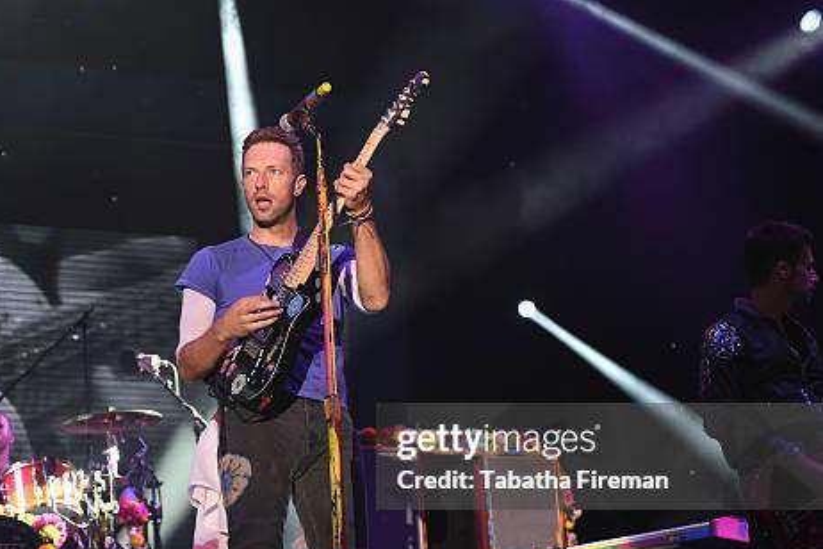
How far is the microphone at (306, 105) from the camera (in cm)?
307.4
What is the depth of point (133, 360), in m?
8.355
